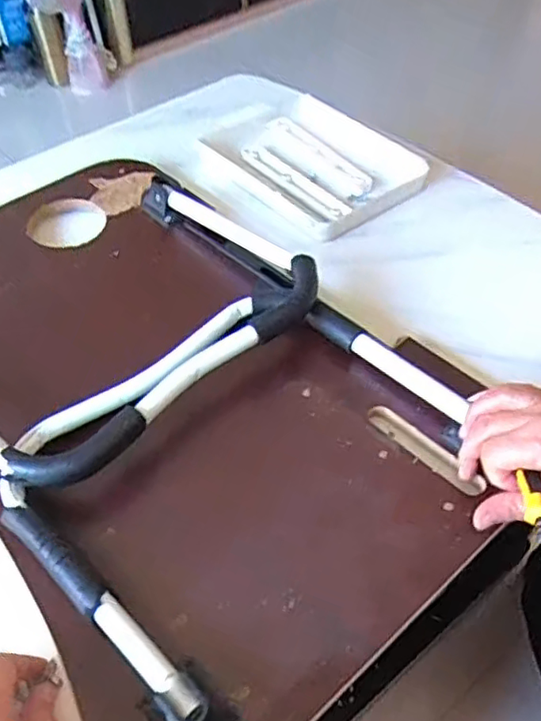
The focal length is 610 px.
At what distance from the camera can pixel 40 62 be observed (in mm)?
2057

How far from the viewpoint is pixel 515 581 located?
83.4 cm

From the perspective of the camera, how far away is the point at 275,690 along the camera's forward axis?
1.132 ft

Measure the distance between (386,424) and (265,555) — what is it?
15.7 centimetres

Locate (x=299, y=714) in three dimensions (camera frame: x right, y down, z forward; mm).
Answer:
(18, 210, 334)

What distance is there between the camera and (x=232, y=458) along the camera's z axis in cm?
47.0

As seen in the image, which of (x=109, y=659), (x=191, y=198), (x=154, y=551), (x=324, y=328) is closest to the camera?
(x=109, y=659)

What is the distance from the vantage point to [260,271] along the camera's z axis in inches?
24.18

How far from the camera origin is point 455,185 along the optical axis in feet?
2.388

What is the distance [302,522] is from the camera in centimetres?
43.0

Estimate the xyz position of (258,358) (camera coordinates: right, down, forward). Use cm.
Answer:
(-1.0, 0.1, 52.9)

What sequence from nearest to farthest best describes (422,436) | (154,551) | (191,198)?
(154,551) → (422,436) → (191,198)

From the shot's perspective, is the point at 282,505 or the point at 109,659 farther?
the point at 282,505

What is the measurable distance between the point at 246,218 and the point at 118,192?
146mm

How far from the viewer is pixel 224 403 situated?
19.90 inches

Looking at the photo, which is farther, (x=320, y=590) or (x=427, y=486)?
(x=427, y=486)

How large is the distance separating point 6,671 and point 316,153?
655mm

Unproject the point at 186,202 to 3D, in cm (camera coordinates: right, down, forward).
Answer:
(-8.6, -15.7, 66.1)

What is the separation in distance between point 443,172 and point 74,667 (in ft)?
2.175

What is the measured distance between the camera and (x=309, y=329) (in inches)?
22.01

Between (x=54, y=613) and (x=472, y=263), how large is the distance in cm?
51.2

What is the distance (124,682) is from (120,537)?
0.332ft

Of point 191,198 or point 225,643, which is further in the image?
point 191,198
